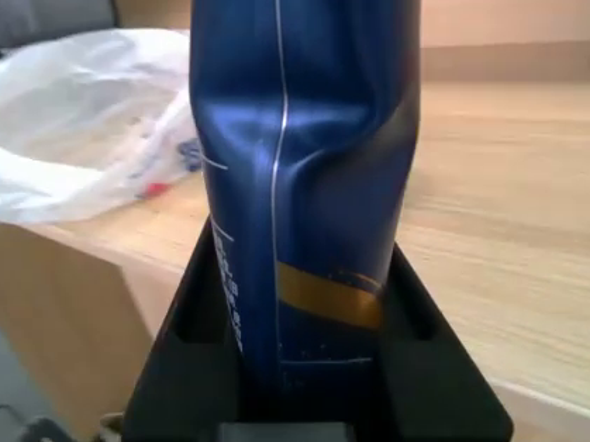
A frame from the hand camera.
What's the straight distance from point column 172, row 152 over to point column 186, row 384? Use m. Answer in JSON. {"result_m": 0.395}
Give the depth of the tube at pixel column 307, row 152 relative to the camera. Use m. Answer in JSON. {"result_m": 0.058}
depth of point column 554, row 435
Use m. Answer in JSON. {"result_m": 0.212}
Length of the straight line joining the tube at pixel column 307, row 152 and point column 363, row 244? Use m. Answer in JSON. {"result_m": 0.018}
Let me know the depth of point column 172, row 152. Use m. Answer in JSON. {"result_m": 0.441}
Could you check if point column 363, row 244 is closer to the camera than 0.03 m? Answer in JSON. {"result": false}
